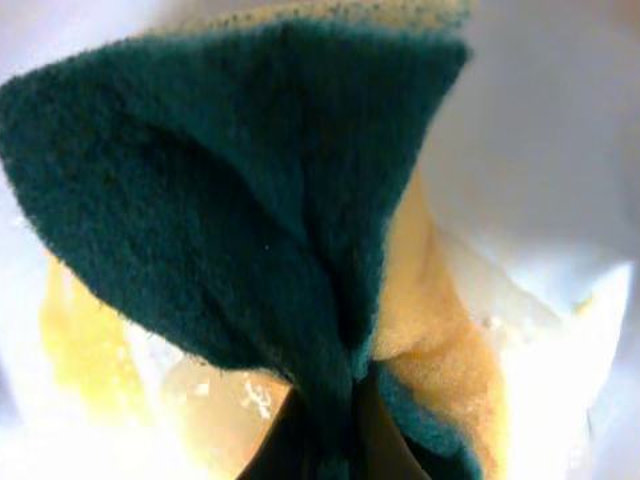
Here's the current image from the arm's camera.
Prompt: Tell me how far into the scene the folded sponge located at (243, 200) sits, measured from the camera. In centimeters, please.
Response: 9

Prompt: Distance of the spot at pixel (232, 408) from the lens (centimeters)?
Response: 10

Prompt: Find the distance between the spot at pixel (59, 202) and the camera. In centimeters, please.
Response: 9

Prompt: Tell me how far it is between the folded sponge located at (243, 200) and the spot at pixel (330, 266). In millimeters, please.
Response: 22

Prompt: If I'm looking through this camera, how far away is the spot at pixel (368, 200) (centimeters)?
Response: 9

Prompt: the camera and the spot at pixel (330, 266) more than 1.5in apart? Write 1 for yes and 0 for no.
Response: 1

